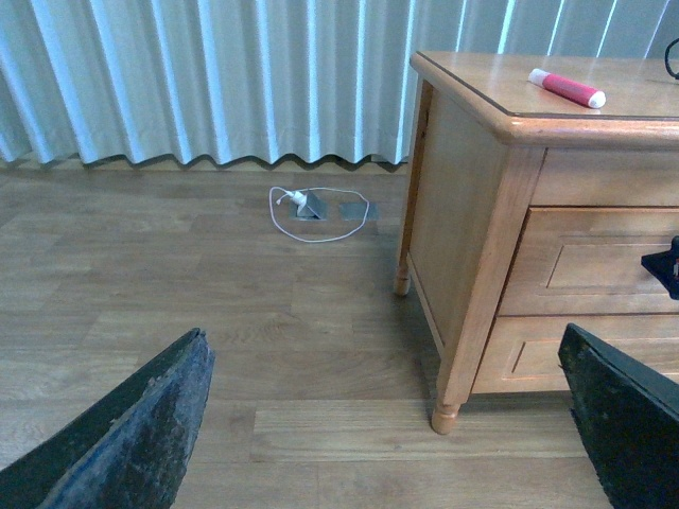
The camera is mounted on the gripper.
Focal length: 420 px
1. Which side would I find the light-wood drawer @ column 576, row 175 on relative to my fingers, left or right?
Right
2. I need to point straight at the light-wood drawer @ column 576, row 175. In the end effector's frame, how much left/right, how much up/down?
Right by 22.4 cm, down by 6.4 cm
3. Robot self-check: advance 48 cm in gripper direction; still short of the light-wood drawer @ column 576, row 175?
No
